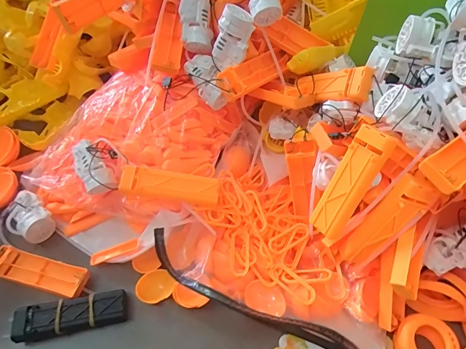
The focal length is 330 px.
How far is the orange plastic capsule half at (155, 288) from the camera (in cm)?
37.7
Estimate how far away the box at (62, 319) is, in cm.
35.0
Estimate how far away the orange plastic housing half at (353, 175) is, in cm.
30.8
